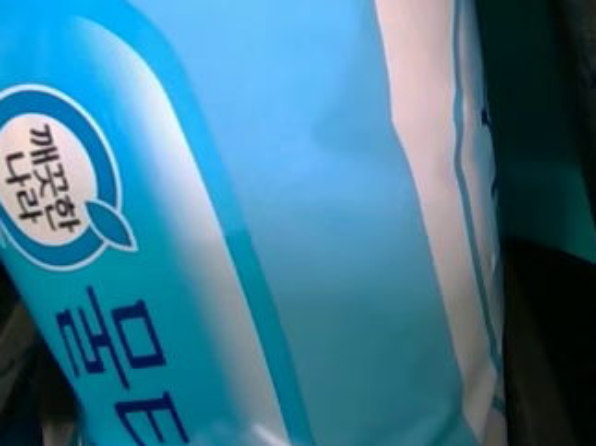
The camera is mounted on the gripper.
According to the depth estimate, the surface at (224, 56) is 6.9 cm from the camera.
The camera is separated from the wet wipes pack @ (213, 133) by 7.2 cm.
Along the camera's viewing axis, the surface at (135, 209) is 7.6 cm out.
